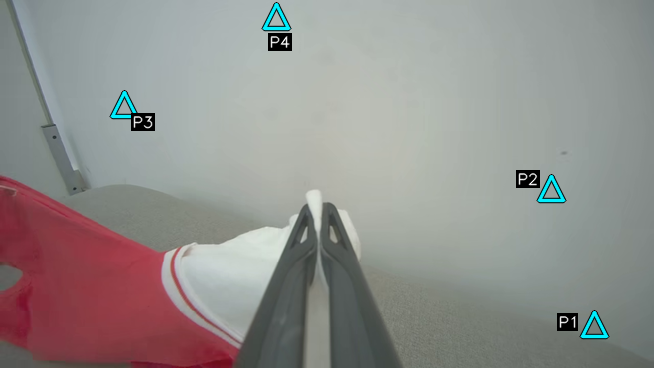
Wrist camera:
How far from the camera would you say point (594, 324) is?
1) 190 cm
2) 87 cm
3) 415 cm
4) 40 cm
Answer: 4)
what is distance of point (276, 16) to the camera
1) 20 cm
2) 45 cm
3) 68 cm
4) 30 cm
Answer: 2)
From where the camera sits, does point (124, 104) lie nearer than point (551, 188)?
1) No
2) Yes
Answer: 1)
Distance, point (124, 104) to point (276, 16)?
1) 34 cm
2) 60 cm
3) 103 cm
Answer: 2)
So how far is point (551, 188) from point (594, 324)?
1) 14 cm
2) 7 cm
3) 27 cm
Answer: 3)
